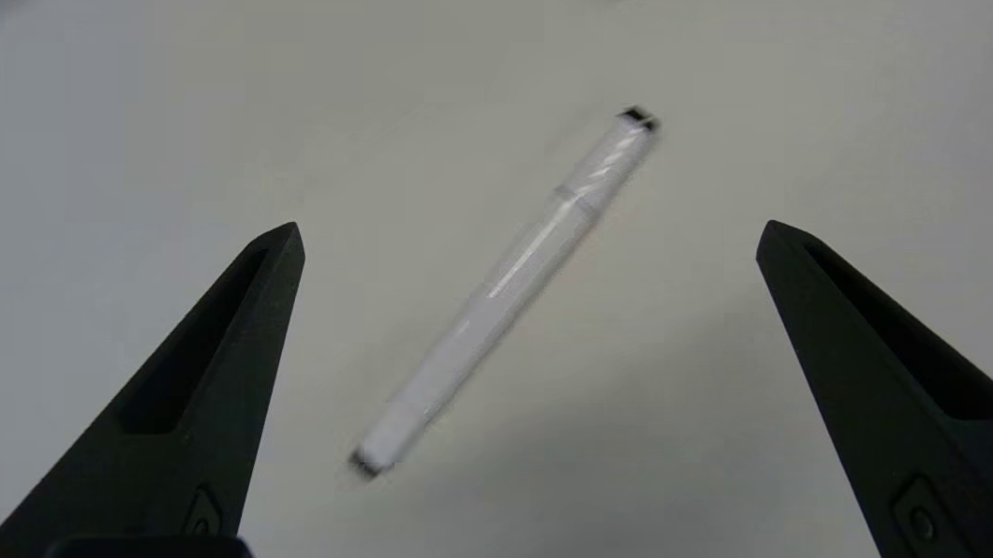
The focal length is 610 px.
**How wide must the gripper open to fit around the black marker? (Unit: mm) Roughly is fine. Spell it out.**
Eighteen millimetres.

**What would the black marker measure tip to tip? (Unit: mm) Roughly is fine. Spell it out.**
One hundred sixty-five millimetres.

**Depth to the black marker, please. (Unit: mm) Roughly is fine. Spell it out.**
Two hundred sixteen millimetres.

